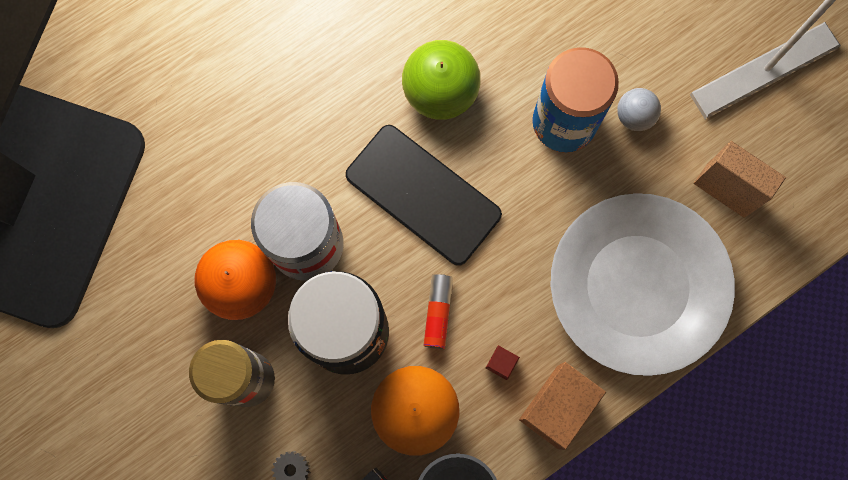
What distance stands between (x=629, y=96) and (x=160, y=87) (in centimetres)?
47.6

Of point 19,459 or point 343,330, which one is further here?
point 19,459

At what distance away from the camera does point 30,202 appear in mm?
979

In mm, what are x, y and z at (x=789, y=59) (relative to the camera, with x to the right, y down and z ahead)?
(372, -184, 1002)

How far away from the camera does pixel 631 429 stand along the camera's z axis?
166.3cm

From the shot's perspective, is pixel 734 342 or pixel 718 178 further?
pixel 734 342

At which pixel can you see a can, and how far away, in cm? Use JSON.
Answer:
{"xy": [574, 99], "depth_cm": 88.0}

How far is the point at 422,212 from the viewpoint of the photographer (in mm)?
977

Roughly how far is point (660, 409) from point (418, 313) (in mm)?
840

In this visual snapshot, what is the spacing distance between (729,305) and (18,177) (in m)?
0.70

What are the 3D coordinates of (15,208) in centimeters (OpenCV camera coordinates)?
(-40.1, -3.1, 96.7)

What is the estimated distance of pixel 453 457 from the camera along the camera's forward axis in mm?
853

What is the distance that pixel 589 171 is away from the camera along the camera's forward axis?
99.3 centimetres

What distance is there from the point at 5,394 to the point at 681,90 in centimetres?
73.7

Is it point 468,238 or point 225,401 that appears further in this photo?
point 468,238

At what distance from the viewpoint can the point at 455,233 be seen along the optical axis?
3.192ft

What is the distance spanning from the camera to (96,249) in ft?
3.18

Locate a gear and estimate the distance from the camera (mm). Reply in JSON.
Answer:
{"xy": [292, 460], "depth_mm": 920}

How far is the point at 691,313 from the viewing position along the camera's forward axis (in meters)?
0.96
